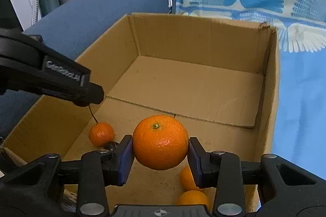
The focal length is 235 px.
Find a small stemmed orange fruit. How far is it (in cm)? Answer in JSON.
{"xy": [101, 134], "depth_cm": 31.5}
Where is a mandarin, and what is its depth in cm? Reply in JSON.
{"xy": [160, 141], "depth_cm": 12.2}
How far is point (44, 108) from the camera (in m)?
0.290
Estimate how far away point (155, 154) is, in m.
0.120
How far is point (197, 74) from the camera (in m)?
0.429
